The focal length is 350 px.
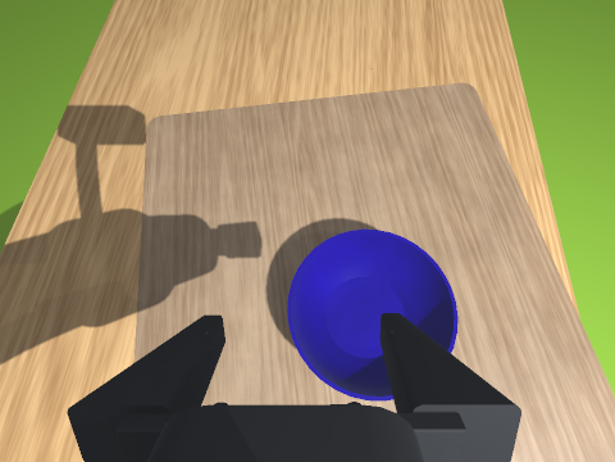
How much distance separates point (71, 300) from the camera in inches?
12.45

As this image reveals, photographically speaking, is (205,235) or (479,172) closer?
(205,235)

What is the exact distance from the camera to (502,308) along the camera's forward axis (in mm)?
308

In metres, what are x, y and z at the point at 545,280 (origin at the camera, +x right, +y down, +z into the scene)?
(0.221, 0.046, 0.318)

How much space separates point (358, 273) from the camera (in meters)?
0.315

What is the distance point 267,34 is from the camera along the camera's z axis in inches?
17.96

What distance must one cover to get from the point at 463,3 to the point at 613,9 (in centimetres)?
148.1

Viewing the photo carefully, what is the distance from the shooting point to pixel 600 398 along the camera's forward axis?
27.8cm

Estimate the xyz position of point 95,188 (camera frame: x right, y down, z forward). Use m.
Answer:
(-0.219, -0.045, 0.364)

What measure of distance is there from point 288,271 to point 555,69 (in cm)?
144.9

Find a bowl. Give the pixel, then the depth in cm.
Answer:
(355, 302), 30.8 cm

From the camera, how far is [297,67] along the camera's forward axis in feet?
1.415

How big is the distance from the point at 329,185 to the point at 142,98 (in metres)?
0.249

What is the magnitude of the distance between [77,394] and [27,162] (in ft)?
3.694

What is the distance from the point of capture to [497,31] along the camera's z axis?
17.94 inches

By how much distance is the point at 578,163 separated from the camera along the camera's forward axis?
1084 mm
